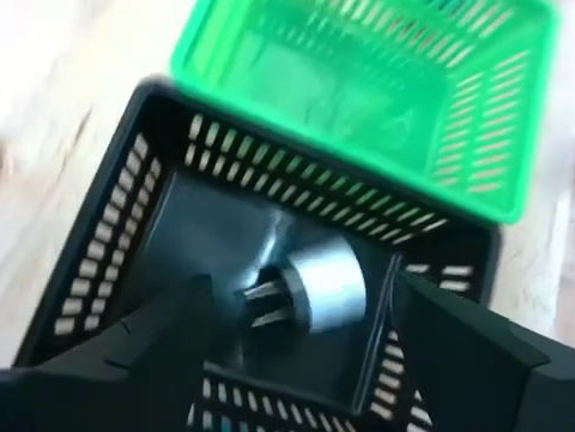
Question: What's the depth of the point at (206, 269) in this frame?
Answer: 17.9 cm.

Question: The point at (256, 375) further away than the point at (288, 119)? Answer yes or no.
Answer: Yes.

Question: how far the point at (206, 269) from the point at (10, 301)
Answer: 8.3 cm.

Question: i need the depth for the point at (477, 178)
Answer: 18.7 cm.

